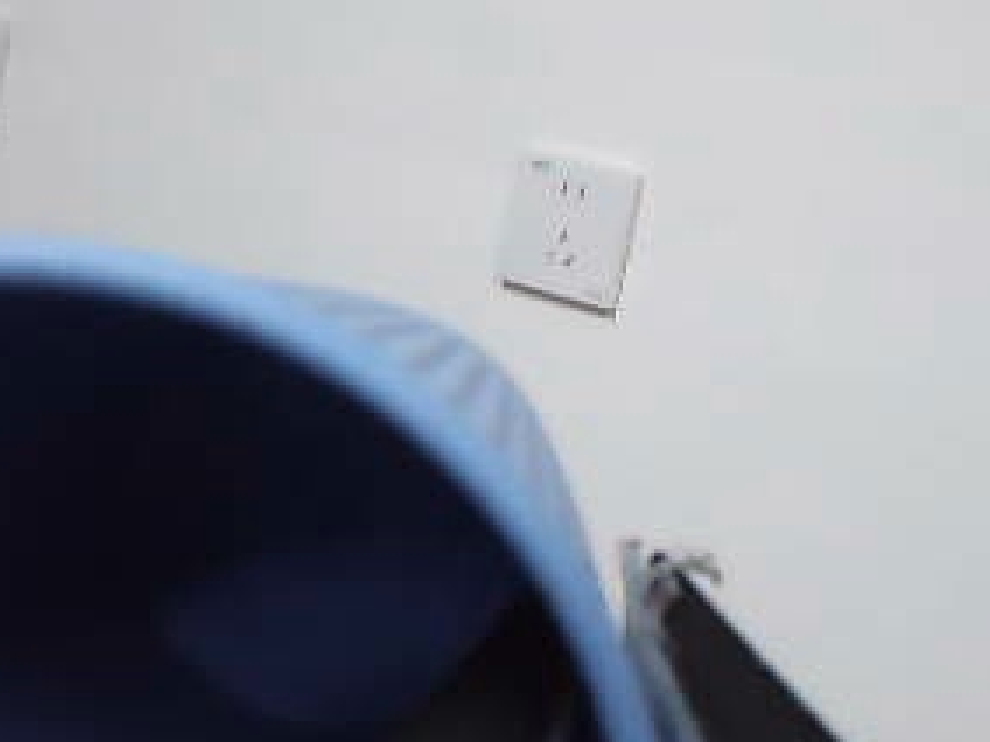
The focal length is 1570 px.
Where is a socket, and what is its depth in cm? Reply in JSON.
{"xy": [575, 229], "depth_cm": 95.1}
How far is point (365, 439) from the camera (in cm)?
20.6
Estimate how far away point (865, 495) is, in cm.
87.9
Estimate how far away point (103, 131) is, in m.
1.10
